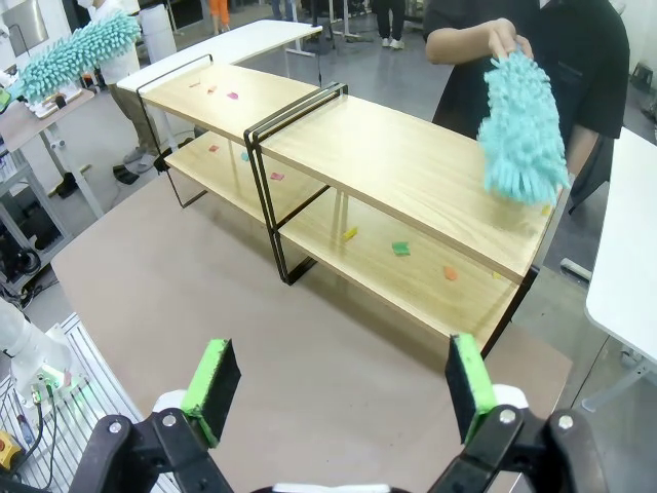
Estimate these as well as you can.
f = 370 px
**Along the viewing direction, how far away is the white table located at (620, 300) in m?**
approximately 0.650 meters

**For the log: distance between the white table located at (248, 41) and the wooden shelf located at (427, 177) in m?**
approximately 1.989 meters

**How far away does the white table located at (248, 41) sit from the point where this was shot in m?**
approximately 1.935 meters

